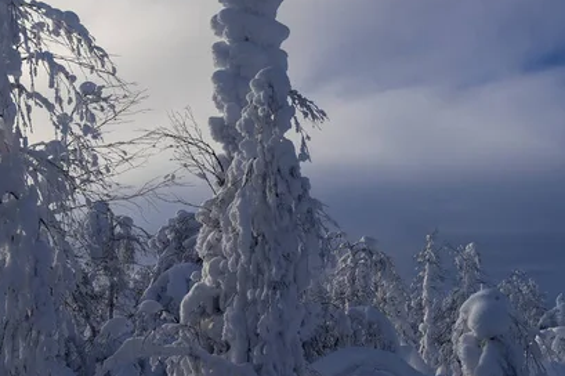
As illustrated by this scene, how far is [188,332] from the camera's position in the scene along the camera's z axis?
9561 millimetres

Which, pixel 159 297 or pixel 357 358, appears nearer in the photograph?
pixel 357 358

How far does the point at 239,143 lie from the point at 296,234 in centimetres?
136

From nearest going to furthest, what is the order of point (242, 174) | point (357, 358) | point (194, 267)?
1. point (242, 174)
2. point (357, 358)
3. point (194, 267)

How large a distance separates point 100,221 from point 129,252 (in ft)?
27.5

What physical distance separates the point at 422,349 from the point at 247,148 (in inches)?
1196

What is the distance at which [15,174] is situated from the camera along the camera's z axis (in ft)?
24.7

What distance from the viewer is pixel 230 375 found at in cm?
922

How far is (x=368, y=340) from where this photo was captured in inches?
733

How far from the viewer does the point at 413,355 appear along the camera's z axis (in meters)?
22.2

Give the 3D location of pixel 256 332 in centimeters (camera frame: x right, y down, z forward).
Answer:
(-34, 185, 939)

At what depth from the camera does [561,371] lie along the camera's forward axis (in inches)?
669

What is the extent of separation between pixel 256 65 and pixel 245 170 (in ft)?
5.19

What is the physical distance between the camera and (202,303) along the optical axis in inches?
384

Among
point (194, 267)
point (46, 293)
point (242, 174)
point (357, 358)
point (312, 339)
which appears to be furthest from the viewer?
point (194, 267)

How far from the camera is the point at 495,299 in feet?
42.2

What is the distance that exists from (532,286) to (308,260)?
198 feet

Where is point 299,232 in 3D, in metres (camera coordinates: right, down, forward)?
(0.21, 0.57, 9.35)

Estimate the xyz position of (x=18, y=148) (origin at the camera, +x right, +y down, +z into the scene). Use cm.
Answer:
(-280, -42, 762)

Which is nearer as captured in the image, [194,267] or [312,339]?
[312,339]

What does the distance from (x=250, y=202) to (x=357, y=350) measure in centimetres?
423

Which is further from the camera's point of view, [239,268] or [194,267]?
[194,267]

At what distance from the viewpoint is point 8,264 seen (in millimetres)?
7460
